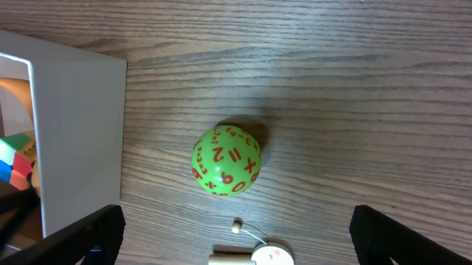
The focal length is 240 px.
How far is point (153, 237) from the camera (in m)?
0.324
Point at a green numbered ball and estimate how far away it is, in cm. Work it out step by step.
Pixel: (226, 148)
Opposite edges: (226, 125), (226, 195)
Span in pixels = 195 - 125 = 70 px
True span ~ 6.1 cm
Distance = focal length * true span / span in pixels = 240 * 6.1 / 70 = 20.9 cm
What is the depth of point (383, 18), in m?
0.194
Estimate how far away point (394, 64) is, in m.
0.202
